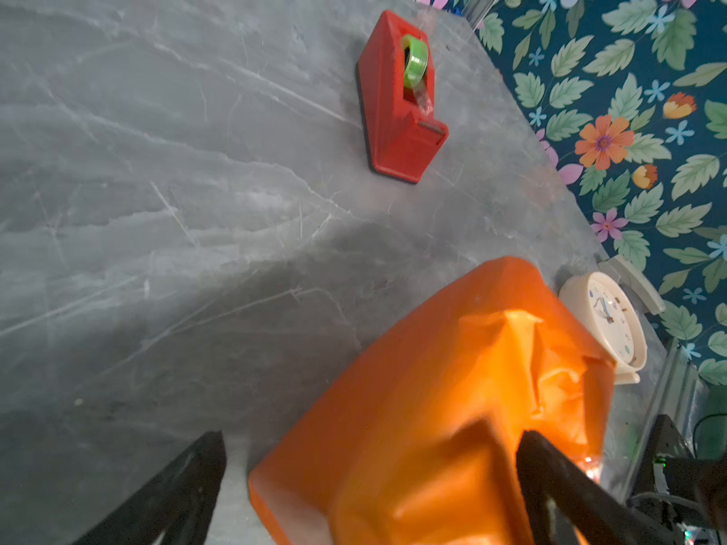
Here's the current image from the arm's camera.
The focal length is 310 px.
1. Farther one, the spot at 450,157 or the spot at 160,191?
the spot at 450,157
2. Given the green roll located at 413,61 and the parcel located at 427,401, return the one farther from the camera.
the green roll
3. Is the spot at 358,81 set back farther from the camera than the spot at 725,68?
nope
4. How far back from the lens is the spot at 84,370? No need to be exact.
approximately 161 mm
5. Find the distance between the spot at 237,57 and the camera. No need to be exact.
approximately 289 mm
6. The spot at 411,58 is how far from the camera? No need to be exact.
approximately 301 mm
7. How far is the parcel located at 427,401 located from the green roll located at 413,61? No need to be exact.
approximately 309 mm
